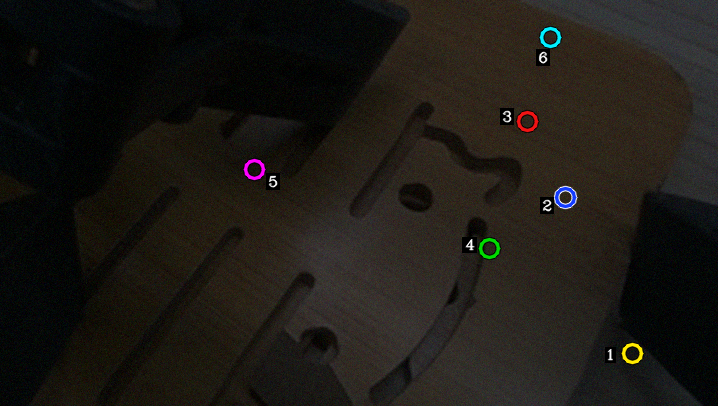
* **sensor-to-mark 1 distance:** 0.104 m
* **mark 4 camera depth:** 0.100 m
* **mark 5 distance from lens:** 0.094 m
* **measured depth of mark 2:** 0.102 m
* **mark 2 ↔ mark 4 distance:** 0.016 m
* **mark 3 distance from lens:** 0.101 m
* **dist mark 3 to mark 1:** 0.044 m
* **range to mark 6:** 0.115 m
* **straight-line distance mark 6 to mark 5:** 0.066 m
